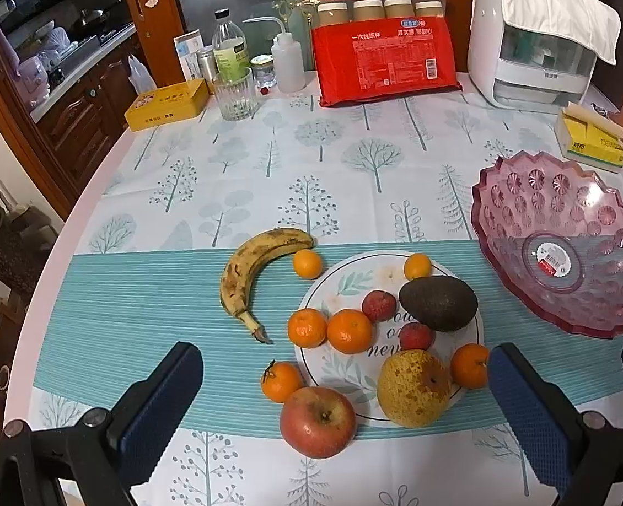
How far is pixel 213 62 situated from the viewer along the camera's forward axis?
0.638 meters

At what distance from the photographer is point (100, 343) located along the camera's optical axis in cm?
37.4

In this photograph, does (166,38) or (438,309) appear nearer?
(438,309)

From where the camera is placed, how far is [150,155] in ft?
1.948

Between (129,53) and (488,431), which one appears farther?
(129,53)

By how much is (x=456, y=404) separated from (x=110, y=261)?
0.494 meters

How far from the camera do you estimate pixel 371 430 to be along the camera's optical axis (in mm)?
288

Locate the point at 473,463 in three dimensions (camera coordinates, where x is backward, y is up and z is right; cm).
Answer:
(-25.0, -20.3, 15.0)

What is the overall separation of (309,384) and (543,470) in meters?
0.281

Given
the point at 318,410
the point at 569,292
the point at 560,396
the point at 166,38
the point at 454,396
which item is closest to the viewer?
the point at 560,396

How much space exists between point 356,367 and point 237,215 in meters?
0.264

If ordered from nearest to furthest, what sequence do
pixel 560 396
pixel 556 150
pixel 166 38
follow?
pixel 560 396 < pixel 556 150 < pixel 166 38

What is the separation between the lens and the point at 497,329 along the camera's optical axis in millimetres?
325

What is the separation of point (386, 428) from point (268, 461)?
11.8 centimetres

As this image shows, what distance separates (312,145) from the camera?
0.539 metres

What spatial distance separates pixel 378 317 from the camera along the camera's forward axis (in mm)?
339

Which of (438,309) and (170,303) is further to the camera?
(170,303)

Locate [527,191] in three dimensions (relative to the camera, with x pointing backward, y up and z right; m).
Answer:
(-0.391, 0.085, 0.294)

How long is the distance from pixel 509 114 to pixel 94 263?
79.2 cm

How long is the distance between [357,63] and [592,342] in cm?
57.0

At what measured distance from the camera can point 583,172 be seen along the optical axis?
358mm

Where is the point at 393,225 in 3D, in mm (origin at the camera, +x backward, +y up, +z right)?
(-425, 35, 104)

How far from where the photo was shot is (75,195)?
1217 millimetres
